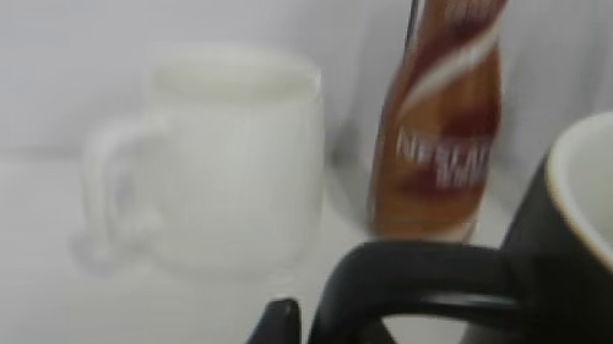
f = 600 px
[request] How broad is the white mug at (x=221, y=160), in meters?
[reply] Roughly 0.105m
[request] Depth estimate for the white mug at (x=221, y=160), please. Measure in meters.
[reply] Roughly 0.241m
